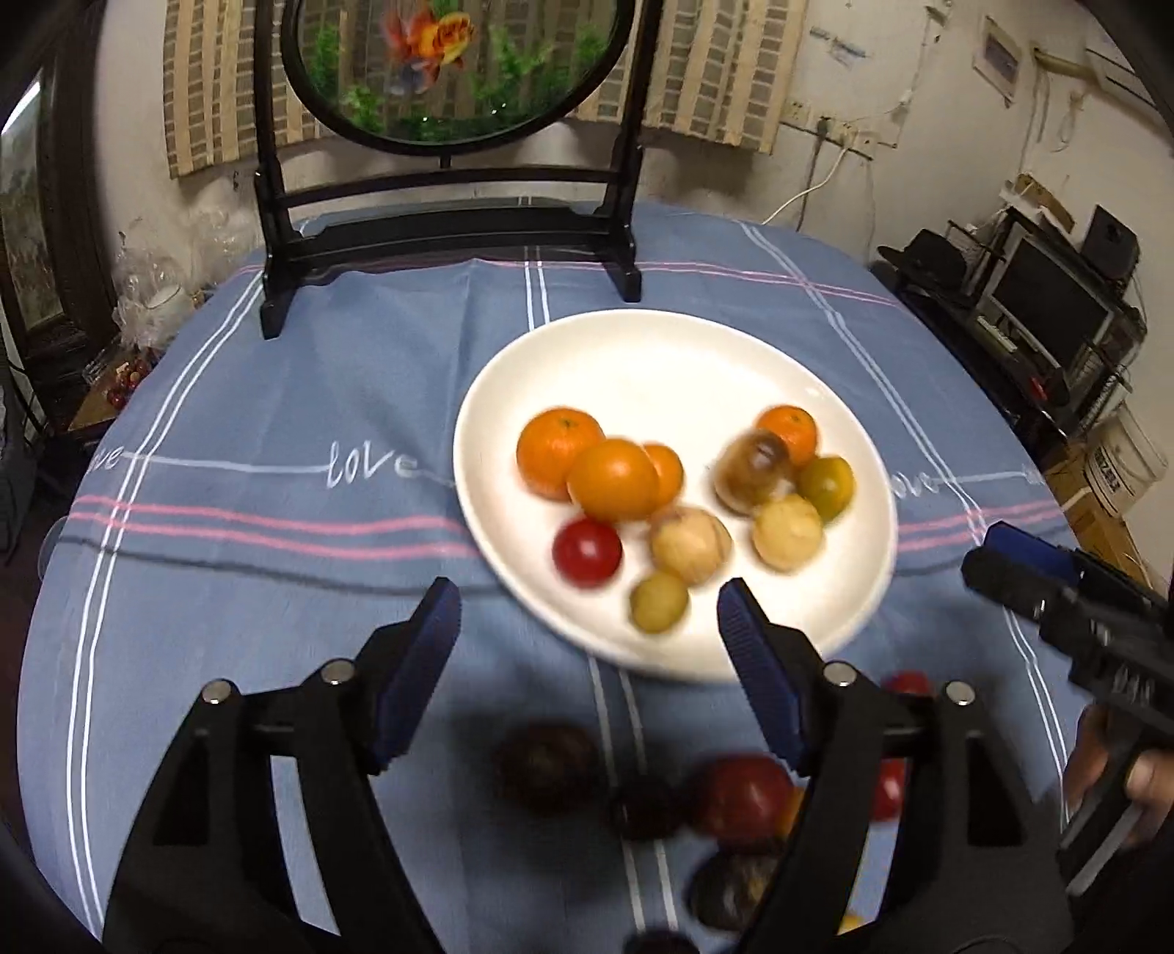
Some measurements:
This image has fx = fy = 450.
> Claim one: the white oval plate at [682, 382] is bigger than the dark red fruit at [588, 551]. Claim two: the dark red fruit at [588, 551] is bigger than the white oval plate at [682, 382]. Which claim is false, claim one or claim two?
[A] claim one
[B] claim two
B
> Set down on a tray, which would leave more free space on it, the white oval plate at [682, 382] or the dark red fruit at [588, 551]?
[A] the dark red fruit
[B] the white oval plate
A
